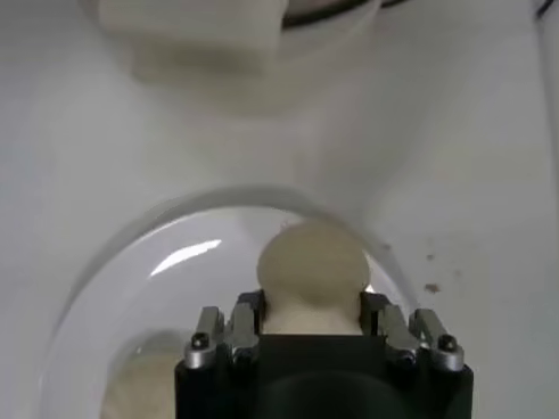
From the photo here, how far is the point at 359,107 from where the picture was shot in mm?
427

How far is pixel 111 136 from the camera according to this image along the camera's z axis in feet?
1.251

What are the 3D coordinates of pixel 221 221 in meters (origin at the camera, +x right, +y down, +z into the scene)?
(-0.056, 0.012, 0.370)

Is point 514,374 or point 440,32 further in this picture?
point 440,32

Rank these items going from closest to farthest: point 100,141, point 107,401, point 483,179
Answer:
point 107,401 → point 100,141 → point 483,179

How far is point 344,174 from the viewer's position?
0.408 meters

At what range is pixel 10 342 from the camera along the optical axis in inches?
13.29

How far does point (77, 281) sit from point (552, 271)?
489 mm

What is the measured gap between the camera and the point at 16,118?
374 mm

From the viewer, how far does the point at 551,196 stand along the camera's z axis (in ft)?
1.364

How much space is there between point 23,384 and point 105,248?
0.132 meters

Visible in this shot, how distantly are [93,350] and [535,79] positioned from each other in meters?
0.562

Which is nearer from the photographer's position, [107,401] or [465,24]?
[107,401]

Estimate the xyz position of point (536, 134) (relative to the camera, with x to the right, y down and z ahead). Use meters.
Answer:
(0.304, -0.088, 0.432)

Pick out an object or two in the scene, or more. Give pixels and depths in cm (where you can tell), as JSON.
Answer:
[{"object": "bun", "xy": [312, 271]}, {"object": "plate", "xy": [124, 297], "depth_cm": 34.7}]

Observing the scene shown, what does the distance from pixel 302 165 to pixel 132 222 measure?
0.589 ft

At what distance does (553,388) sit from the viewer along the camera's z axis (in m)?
0.387

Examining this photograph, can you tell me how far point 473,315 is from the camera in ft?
1.289
